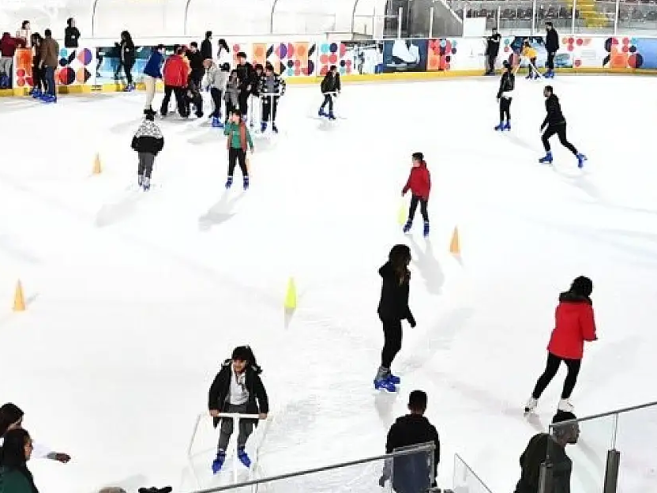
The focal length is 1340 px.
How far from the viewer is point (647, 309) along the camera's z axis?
14.3m

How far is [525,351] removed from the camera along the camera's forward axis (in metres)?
12.7

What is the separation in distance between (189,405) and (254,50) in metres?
20.8

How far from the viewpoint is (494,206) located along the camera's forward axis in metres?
18.8

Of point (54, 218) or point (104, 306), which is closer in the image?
point (104, 306)

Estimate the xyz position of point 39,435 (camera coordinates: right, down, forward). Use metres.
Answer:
(-2.18, 1.43, 9.99)

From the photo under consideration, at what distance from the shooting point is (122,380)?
1135 cm

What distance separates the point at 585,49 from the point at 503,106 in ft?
41.1

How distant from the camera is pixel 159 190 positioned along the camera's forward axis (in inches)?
735

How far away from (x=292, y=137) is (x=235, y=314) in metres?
10.7

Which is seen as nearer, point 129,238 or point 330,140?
point 129,238

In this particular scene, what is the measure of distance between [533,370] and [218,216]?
6348mm

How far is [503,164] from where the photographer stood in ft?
71.5

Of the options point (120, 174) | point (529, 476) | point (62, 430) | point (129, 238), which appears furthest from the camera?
point (120, 174)

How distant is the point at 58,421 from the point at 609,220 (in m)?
10.1

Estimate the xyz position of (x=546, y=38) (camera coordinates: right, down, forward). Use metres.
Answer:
(5.46, -5.25, 34.57)

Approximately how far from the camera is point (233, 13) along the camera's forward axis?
105 feet

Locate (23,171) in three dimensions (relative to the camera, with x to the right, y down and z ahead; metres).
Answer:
(-4.50, -1.12, 19.58)

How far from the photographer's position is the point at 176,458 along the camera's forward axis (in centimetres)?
978

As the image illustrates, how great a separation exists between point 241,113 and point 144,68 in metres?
10.1

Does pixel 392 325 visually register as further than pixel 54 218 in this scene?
No

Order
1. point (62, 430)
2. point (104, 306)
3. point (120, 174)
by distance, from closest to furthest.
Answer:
point (62, 430)
point (104, 306)
point (120, 174)

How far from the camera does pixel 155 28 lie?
31.0 meters
